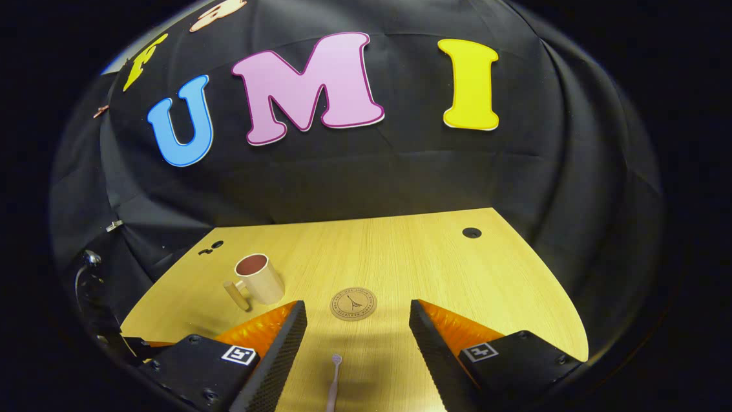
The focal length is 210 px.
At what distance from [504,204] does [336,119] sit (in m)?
0.59

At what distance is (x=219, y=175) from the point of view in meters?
0.55

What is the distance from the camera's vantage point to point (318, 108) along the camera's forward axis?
1.470 feet

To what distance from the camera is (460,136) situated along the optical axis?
19.21 inches

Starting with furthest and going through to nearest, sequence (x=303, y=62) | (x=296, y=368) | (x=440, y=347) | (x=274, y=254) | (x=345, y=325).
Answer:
1. (x=274, y=254)
2. (x=303, y=62)
3. (x=345, y=325)
4. (x=296, y=368)
5. (x=440, y=347)

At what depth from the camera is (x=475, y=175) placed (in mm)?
549

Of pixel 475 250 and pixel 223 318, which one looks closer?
pixel 223 318

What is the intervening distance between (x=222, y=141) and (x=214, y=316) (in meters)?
0.53

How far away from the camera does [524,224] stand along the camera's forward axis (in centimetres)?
56.6

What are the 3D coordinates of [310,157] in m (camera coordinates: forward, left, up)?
(0.530, 0.146, 0.148)

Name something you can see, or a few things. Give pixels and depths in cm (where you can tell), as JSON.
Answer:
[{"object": "slim pale-pink toothbrush", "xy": [331, 392]}, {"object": "coaster", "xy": [353, 303], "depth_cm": 33.9}]

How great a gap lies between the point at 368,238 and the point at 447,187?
11.16 inches

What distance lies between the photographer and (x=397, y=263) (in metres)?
0.44

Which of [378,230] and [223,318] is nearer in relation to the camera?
[223,318]

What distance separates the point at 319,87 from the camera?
0.42 meters

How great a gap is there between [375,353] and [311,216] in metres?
0.51

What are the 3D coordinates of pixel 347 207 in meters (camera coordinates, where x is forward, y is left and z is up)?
(0.636, 0.055, -0.007)

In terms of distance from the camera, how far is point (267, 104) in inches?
16.81
